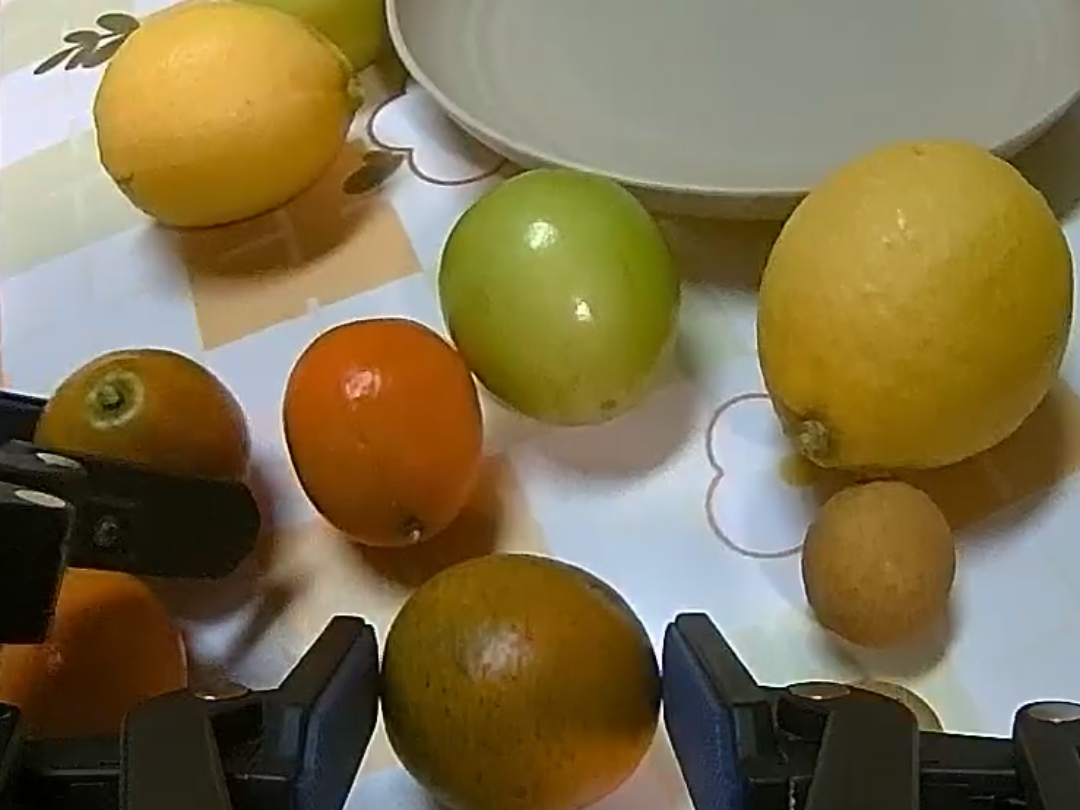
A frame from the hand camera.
**After a pan to centre the lemon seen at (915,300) that stops halfway, on which side of centre does the lemon remain, left or right?**
Right

**If this photo were printed on thin paper and viewed from the front, which side would the lemon be on, left or right?**
Right

**If a hook dragged the beige plate seen at (703,3) horizontally until it reached the nearer side edge of the picture, would it move left or right?**
Right

**To keep the part of the beige plate seen at (703,3) in view, which half of the photo should you cover, the left or right?**
Left

